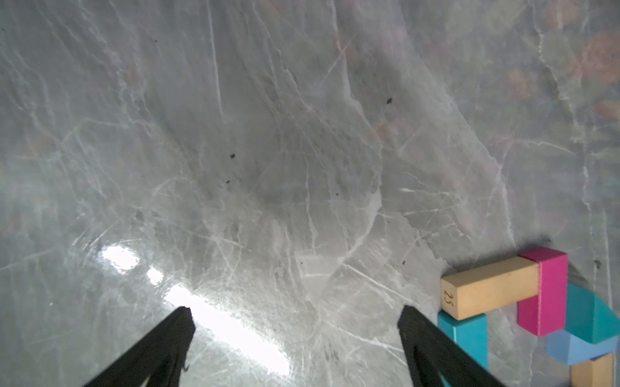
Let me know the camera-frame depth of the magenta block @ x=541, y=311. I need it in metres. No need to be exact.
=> The depth is 0.17 metres.
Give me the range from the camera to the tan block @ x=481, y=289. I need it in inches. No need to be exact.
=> Approximately 6 inches.
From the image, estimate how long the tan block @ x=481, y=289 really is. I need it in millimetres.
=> Maybe 79 millimetres.
